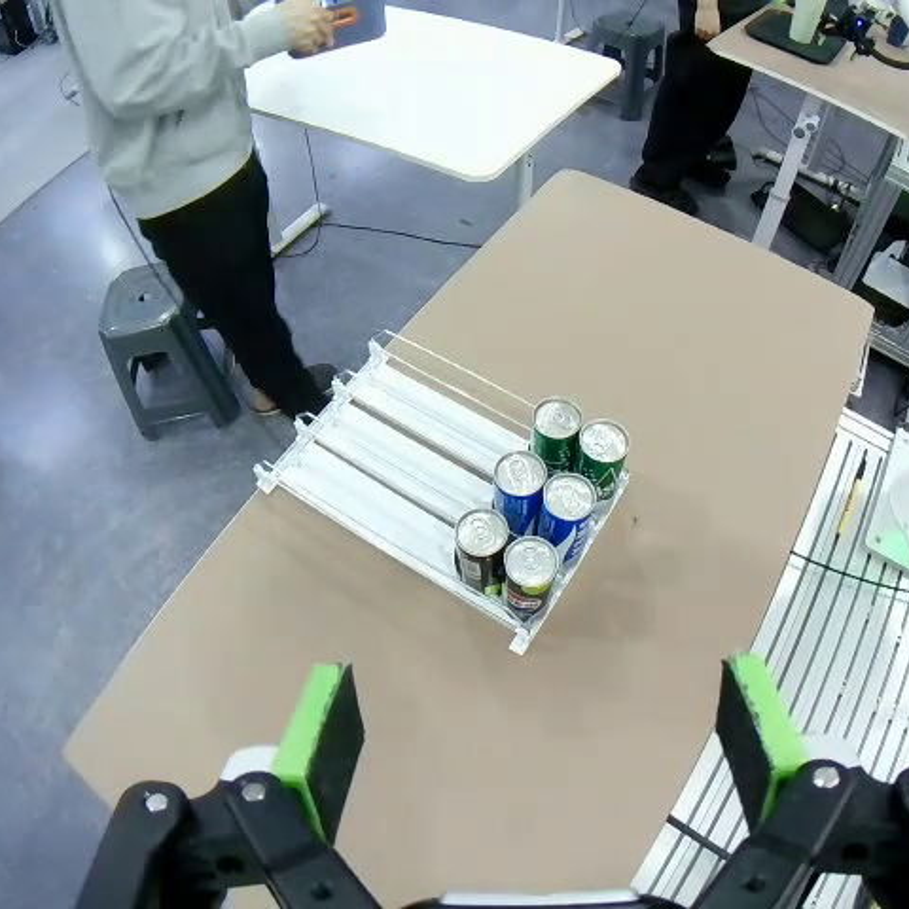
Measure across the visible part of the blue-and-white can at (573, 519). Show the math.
Physical size: about 4.7 cm
Edge pixels: (542, 514), (590, 522)
Size in the image = sqrt((590 - 542)^2 + (522 - 514)^2) = 49 px
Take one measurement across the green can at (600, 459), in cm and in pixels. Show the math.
Physical size: about 4.9 cm
Edge pixels: (578, 454), (624, 465)
Size in the image = sqrt((624 - 578)^2 + (465 - 454)^2) = 47 px
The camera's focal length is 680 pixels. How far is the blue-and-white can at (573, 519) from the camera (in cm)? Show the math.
Depth = focal length * physical size / size in the image = 680 * 4.7 / 49 = 65.2 cm
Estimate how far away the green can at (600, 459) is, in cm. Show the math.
Depth = focal length * physical size / size in the image = 680 * 4.9 / 47 = 70.9 cm
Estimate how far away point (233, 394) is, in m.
1.907
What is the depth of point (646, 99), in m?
2.902
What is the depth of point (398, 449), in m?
0.820
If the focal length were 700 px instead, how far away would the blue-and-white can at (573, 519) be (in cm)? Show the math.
Depth = focal length * physical size / size in the image = 700 * 4.7 / 49 = 67.1 cm
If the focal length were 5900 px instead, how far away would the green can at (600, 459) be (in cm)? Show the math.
Depth = focal length * physical size / size in the image = 5900 * 4.9 / 47 = 615.1 cm
